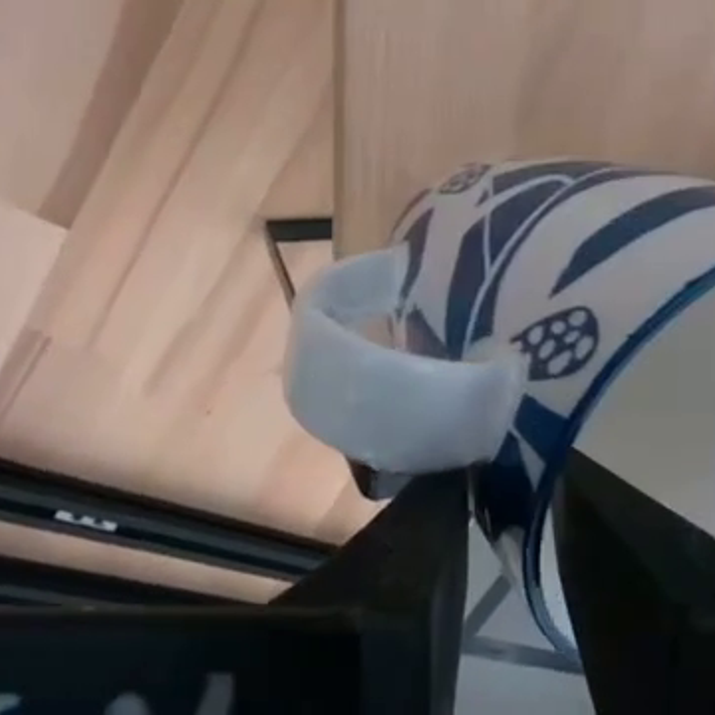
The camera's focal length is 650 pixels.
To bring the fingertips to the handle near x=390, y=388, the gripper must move 2.0cm left, 1.7cm up and 0.5cm back.
